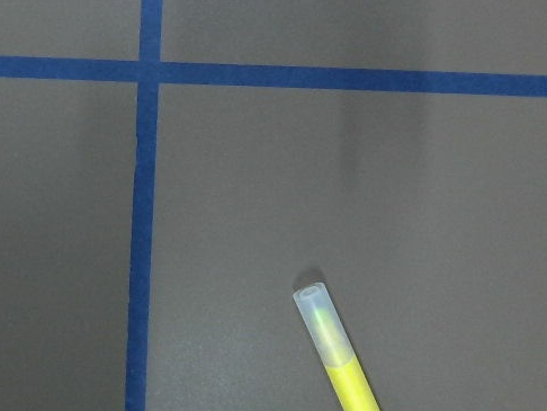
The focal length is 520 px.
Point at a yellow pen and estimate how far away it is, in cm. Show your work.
Position in the image: (340, 362)
Edge pixels: (324, 368), (355, 354)
Span in pixels = sqrt((355 - 324)^2 + (368 - 354)^2) = 34 px
True span: about 1.6 cm
Depth = focal length * true span / span in pixels = 520 * 1.6 / 34 = 24.5 cm
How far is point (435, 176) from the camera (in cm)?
24.6
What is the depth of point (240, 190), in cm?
24.8
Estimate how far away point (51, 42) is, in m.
0.246
